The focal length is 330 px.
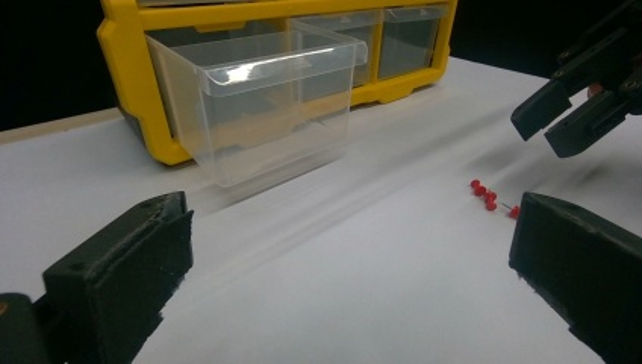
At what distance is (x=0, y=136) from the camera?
1.112 feet

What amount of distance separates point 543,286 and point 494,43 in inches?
23.33

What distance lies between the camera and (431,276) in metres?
0.193

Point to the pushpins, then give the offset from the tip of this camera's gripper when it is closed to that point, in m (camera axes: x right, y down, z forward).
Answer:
(487, 198), offset (0.116, 0.004, 0.132)

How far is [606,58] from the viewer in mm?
224

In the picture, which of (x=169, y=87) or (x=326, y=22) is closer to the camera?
(x=169, y=87)

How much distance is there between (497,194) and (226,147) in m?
0.208

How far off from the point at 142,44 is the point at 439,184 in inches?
9.50

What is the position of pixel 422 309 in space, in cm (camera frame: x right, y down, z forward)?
(5.4, 6.8, 17.6)

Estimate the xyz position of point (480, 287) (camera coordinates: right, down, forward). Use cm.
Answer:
(9.2, 6.0, 18.8)

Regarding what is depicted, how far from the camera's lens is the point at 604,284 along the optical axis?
0.065 metres

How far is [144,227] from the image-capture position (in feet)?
0.239

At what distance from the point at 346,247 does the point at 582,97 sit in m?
0.427

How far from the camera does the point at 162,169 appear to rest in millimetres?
280

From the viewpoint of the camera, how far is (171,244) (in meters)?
0.081

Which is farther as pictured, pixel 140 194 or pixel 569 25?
pixel 569 25

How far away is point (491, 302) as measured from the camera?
0.180m

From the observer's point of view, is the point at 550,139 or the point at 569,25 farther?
the point at 569,25
